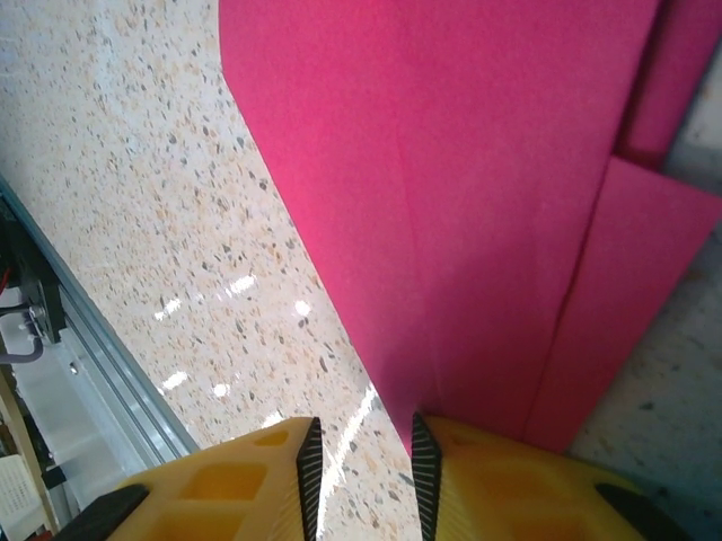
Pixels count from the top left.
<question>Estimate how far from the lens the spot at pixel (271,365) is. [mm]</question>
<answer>131 millimeters</answer>
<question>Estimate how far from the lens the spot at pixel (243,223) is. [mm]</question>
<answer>119 millimeters</answer>
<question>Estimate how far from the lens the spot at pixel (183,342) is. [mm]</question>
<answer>175 millimeters</answer>
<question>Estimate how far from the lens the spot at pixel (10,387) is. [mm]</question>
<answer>1385 millimeters</answer>
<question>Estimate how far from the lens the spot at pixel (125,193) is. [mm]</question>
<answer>172 millimeters</answer>
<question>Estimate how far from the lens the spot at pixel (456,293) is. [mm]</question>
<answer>76 millimeters</answer>
